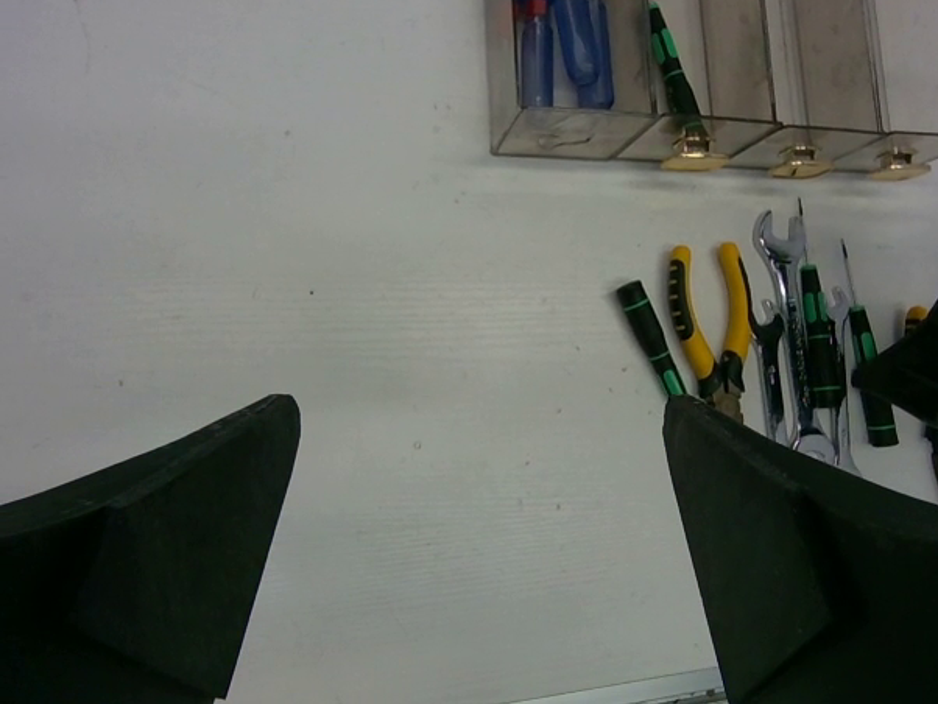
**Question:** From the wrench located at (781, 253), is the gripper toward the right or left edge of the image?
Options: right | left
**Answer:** left

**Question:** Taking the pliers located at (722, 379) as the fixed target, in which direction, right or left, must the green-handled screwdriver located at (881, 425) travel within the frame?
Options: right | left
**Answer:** left

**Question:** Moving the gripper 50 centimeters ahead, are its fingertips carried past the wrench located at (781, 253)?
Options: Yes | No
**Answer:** Yes

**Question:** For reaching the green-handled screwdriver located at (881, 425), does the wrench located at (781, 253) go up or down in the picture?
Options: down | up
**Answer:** down

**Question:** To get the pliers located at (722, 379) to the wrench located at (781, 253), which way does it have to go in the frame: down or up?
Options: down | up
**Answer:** up

